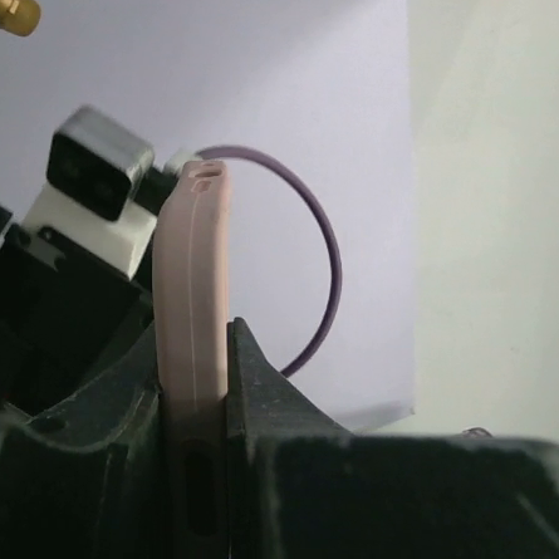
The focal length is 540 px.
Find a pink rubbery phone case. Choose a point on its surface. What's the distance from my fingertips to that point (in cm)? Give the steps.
Where the fingertips would meet: pixel (206, 324), depth ≈ 14.9 cm
Pink rubbery phone case: pixel (191, 298), depth ≈ 9.2 cm
Forward = object depth - fingertip depth = 9.2 - 14.9 = -5.7 cm
Right of the fingertips ≈ 0.0 cm
Down from the fingertips ≈ -1.1 cm
Straight-line distance = √(forward² + right² + down²) = √((-5.7)² + 0.0² + (-1.1)²) = 5.8 cm
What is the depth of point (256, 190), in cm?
87.6
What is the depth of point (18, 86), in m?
0.74
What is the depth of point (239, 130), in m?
0.84
